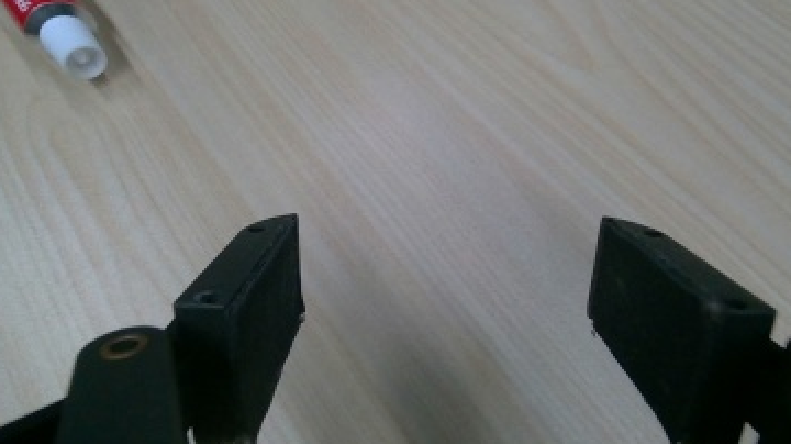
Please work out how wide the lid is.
1.4 centimeters
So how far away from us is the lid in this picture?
15.1 centimeters
